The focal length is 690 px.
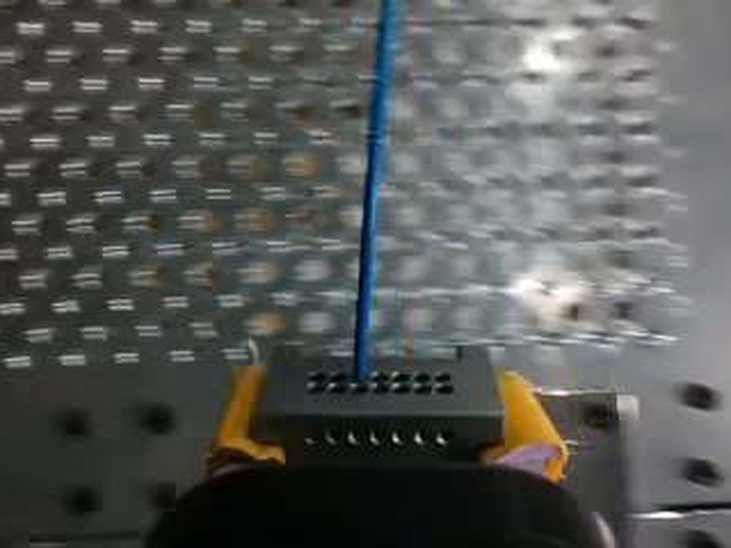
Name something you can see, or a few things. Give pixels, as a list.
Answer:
- black multi-hole connector [380,400]
- blue cable [375,206]

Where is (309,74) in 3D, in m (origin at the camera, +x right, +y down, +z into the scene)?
(-0.021, -0.074, 0.257)

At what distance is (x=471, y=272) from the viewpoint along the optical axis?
264mm

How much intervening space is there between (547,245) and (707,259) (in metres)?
0.064

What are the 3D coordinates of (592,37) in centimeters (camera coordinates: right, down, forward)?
(8.6, -8.9, 26.4)

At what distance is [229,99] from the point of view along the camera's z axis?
0.840 ft

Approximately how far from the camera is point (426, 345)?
264 millimetres

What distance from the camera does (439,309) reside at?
26.4cm

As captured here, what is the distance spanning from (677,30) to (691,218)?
72mm

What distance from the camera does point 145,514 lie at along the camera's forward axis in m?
0.260

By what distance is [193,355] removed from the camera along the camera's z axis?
0.850 ft

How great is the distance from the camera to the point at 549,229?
26.5 centimetres

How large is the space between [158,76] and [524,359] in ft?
0.568

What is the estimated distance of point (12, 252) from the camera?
0.253 metres

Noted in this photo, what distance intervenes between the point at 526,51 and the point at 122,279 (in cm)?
17.4
